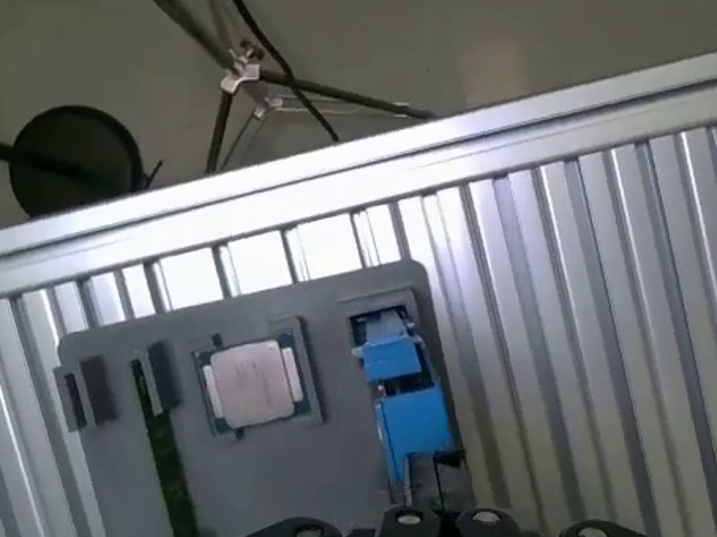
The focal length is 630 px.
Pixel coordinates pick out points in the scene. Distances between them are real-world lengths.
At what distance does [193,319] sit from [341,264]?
0.086m

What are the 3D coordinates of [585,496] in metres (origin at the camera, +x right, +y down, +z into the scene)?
(0.127, 0.128, 0.341)

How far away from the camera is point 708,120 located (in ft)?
1.112

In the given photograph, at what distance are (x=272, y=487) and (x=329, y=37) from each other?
980 millimetres

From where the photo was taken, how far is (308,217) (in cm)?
34.7

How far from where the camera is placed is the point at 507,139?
0.344 metres

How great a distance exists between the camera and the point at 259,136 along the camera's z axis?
112.6 cm

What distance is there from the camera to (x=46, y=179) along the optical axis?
3.829 feet

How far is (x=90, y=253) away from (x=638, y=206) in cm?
30.4

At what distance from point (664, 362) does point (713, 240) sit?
73mm

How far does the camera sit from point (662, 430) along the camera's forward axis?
0.340 meters

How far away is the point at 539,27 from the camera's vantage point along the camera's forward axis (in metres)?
1.138

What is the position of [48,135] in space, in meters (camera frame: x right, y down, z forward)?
(-0.565, -0.243, 1.164)

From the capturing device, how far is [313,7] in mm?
1161

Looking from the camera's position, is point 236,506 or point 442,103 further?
point 442,103

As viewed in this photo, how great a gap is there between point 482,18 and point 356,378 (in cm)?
98.2

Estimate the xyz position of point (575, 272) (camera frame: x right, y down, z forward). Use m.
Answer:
(0.120, 0.002, 0.341)

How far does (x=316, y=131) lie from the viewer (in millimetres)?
1128

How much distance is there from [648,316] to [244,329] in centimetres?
22.3

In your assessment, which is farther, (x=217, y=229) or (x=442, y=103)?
(x=442, y=103)

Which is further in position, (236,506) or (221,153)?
(221,153)
